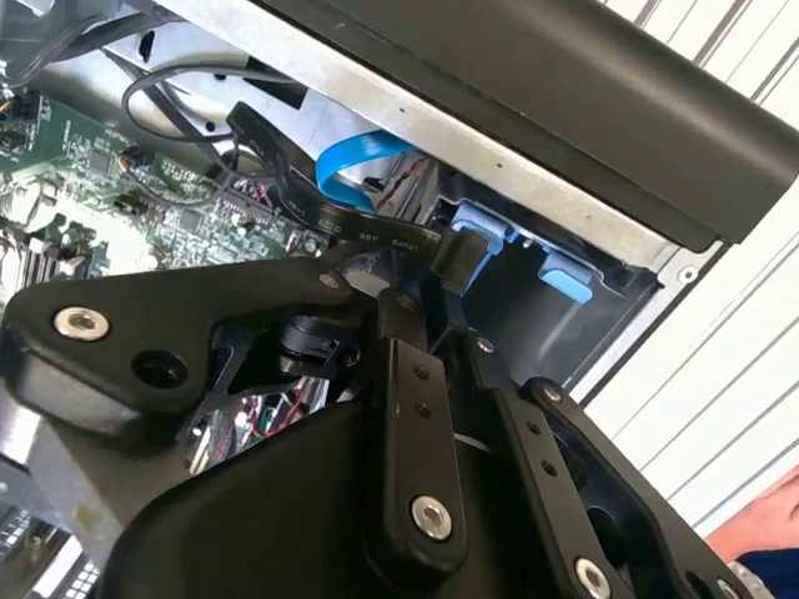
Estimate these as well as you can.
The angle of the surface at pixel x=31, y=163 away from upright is 87 degrees.
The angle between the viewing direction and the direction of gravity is 27 degrees.
